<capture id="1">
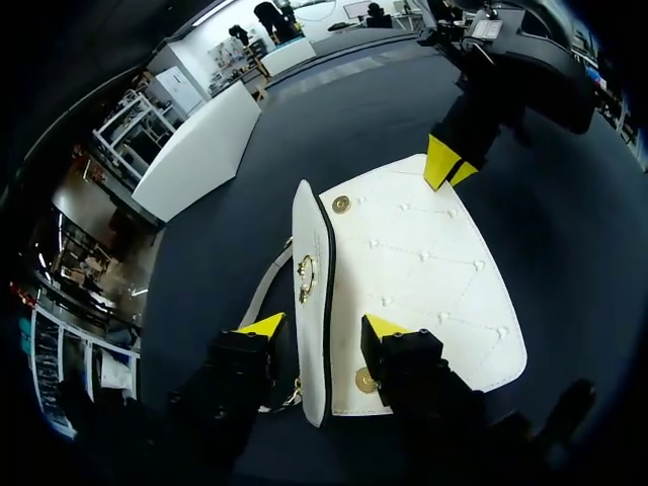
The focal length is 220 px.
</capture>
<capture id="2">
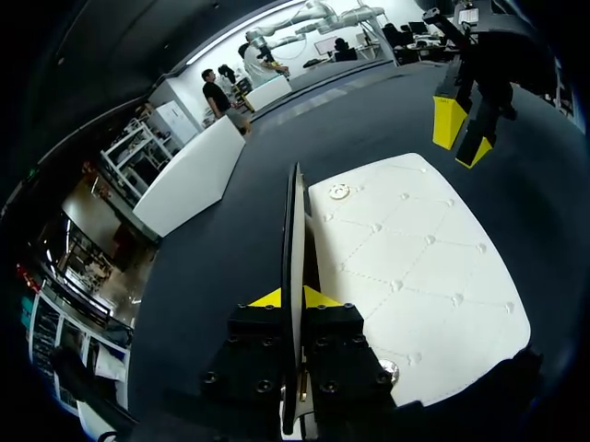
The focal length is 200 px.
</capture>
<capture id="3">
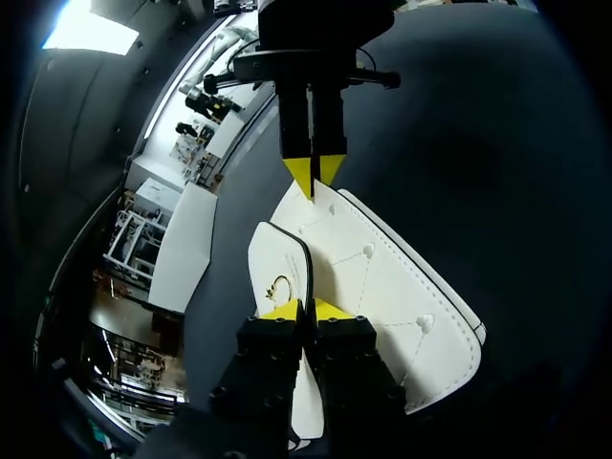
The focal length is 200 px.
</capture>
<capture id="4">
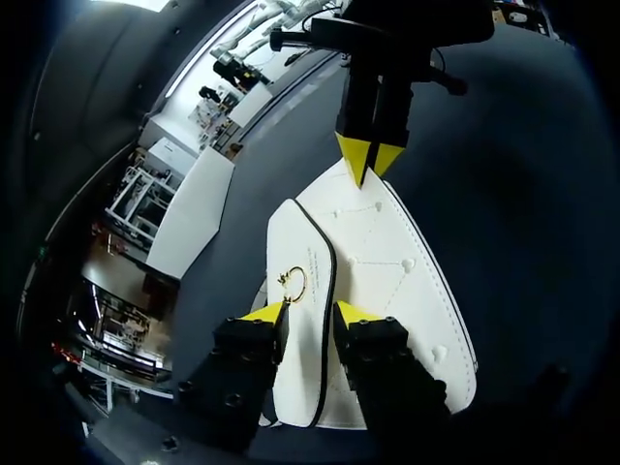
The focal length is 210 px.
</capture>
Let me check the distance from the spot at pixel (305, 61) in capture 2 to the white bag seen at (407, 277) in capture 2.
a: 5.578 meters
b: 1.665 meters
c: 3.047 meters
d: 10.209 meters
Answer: a
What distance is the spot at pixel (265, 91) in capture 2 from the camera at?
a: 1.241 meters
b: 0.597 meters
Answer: a
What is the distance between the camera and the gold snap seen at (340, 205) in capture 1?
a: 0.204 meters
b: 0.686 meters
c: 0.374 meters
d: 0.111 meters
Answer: a
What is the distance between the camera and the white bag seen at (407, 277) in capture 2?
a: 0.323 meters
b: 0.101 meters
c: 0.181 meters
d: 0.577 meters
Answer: b
